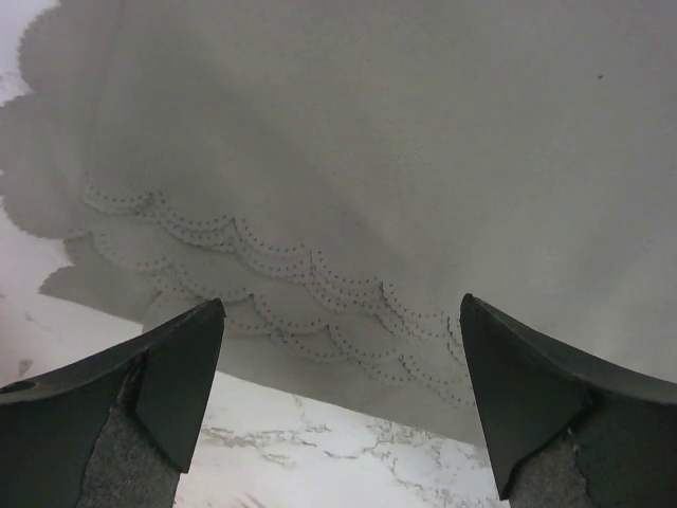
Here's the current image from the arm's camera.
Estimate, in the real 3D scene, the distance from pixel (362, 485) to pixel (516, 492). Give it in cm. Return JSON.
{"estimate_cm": 13.8}
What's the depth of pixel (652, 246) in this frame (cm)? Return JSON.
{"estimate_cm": 17.5}
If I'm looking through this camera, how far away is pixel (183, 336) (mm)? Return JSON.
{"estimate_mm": 113}
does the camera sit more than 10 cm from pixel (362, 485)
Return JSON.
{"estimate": true}
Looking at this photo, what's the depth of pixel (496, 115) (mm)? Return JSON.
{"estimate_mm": 165}
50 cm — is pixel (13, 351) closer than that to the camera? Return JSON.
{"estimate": true}
